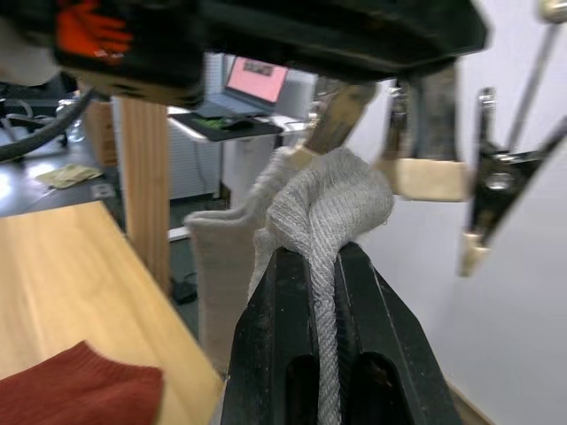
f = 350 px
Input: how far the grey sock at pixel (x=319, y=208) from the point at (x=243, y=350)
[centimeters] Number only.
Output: 3.9
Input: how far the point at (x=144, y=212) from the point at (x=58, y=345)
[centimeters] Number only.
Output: 16.2
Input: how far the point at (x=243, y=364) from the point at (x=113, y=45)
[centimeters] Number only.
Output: 6.0
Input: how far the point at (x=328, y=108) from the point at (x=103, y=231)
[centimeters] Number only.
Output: 35.1
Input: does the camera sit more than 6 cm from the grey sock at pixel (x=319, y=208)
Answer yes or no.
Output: yes
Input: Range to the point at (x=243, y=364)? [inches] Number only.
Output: 2.3
